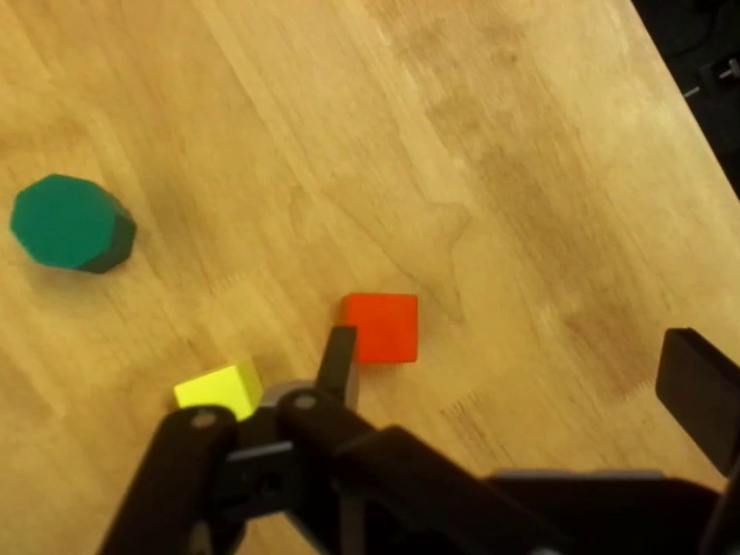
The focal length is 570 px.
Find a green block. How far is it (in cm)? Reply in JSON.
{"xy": [64, 224], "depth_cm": 22.9}
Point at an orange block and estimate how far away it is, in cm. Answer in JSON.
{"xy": [384, 327], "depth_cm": 26.4}
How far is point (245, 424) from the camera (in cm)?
11.4
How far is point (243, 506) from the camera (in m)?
0.113
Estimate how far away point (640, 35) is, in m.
0.333
